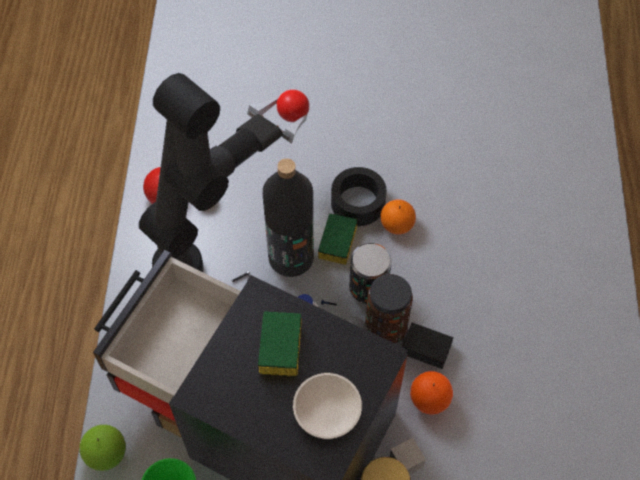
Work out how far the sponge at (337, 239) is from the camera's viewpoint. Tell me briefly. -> The sponge at (337, 239) sits about 1.86 metres away.
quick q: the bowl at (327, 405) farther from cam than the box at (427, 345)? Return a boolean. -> false
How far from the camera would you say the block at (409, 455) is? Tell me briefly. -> Depth: 1.63 metres.
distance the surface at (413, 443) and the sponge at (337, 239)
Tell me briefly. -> About 0.42 metres.
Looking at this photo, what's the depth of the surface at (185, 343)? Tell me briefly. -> Roughly 1.58 metres from the viewpoint.
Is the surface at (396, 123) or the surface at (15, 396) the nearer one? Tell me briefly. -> That would be the surface at (396, 123).
